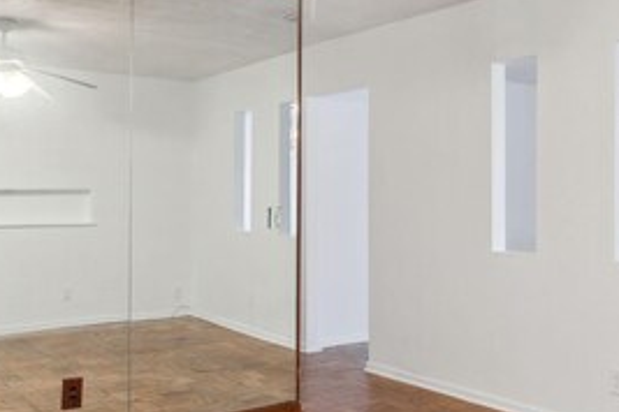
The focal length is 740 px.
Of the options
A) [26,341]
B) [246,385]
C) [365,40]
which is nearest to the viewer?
[26,341]

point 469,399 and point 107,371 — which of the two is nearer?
point 107,371

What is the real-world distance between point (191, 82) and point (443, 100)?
1.55 meters

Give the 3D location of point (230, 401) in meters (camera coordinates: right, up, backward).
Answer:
(-0.42, -1.06, -4.02)

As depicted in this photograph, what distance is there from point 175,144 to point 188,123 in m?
0.15

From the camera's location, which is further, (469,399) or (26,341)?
(469,399)

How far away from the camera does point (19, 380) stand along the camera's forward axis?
3426 millimetres

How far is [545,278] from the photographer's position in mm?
3877

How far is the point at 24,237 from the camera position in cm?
343

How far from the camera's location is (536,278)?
3.92 meters

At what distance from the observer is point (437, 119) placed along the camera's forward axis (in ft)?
14.9

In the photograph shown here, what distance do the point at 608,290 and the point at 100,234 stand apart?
2.48 m

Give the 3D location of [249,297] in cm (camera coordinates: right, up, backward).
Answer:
(-34, -52, -423)

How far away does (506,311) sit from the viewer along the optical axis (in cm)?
409

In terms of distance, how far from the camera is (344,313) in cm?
600

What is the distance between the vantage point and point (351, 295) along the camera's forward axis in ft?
19.8

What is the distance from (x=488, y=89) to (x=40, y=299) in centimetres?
263

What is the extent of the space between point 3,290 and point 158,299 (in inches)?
28.8

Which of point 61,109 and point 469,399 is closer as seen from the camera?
point 61,109

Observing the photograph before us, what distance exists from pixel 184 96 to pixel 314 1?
1037 mm

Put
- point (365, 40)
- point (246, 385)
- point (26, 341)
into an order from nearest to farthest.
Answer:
1. point (26, 341)
2. point (246, 385)
3. point (365, 40)

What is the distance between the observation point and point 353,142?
5.91m

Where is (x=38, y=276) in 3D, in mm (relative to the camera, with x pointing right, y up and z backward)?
(-1242, -327, -3453)
